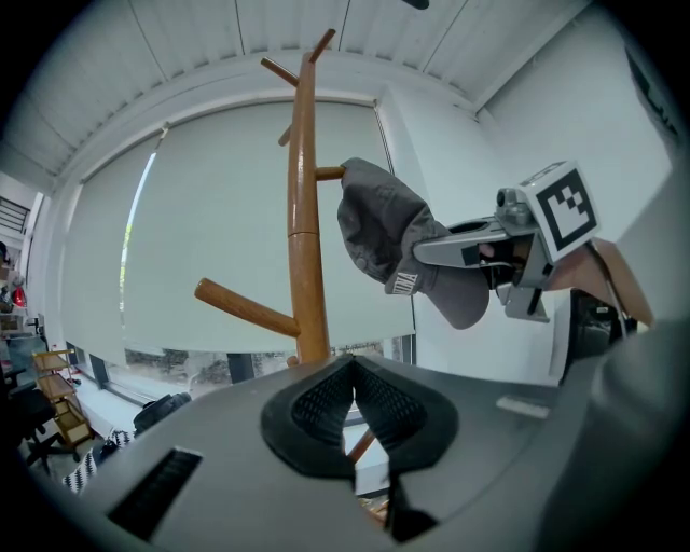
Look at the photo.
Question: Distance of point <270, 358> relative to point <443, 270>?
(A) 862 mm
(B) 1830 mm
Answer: A

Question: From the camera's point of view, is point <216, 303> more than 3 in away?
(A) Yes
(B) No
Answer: A

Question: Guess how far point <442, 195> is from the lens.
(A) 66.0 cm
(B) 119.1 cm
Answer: A

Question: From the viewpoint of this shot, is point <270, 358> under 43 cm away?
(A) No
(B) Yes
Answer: A

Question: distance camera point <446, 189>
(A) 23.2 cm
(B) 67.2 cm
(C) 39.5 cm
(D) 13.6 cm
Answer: B

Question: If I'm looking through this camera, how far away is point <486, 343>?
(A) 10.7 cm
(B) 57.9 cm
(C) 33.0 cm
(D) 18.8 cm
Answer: B

